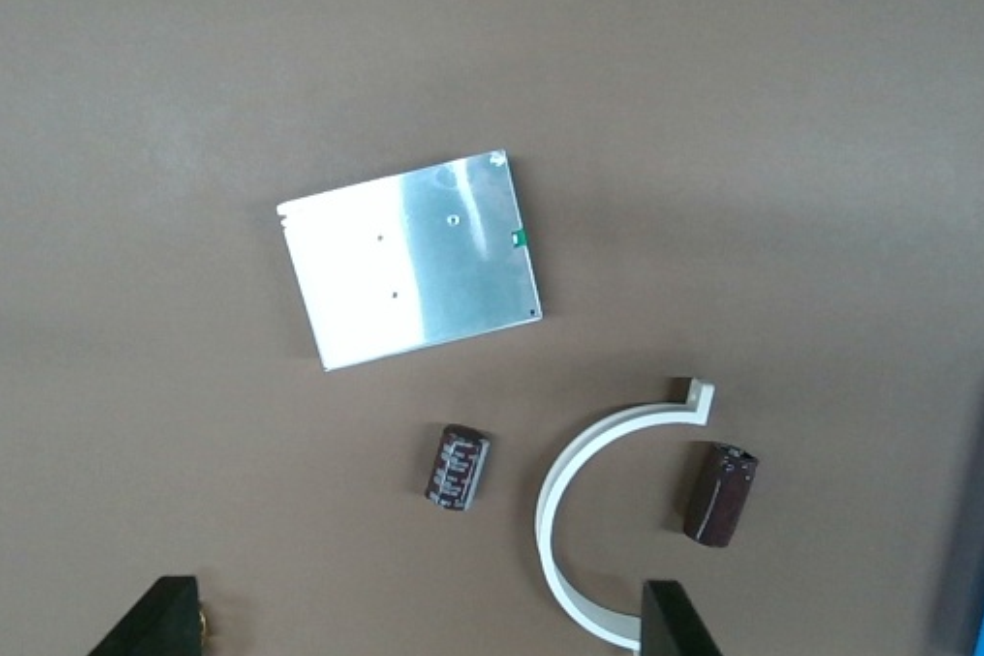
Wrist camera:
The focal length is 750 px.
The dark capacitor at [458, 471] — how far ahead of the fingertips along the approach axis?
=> About 11.5 inches.
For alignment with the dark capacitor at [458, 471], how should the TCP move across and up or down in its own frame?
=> Right: 0.2 inches; down: 1.8 inches.
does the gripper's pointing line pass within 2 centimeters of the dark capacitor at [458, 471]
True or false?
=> false
